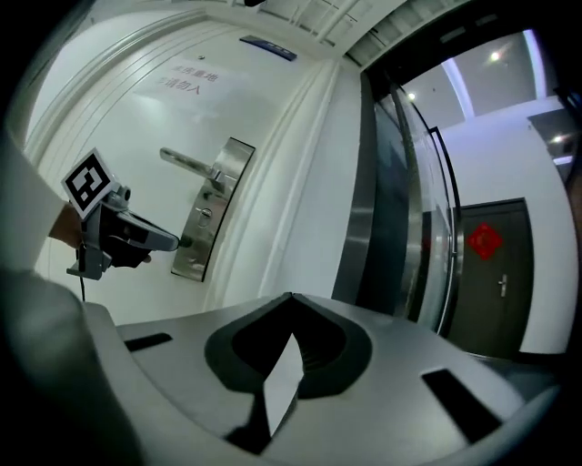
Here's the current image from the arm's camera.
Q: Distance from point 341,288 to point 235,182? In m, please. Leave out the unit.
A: 0.350
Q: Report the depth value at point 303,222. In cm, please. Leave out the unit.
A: 30.0
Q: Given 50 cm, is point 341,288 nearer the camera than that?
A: yes
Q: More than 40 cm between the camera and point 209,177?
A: no
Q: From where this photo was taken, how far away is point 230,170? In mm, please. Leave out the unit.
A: 276
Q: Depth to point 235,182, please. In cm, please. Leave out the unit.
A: 27.9
